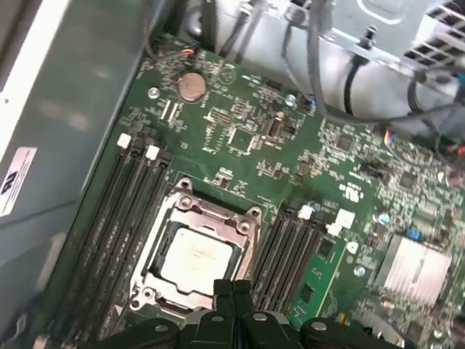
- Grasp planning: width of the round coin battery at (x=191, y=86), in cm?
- 2.0 centimeters.
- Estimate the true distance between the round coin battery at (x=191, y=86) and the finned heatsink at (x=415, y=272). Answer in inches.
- 8.5 inches.
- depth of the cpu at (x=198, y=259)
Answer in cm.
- 24.0 centimeters.
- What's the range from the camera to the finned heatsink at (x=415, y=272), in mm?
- 251 millimeters.
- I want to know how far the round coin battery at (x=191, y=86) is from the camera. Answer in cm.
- 24.2 centimeters.
